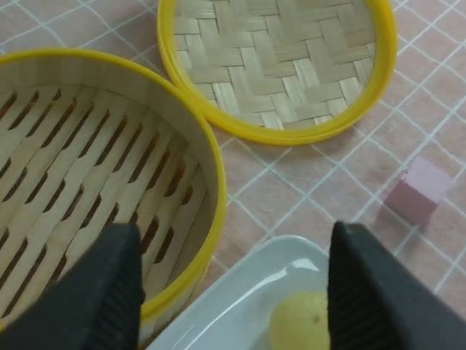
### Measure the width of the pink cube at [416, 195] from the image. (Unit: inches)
roughly 1.4 inches

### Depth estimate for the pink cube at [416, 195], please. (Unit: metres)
Approximately 0.524 metres.

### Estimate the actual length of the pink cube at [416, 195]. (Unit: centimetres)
Best guess, 4.9 centimetres.

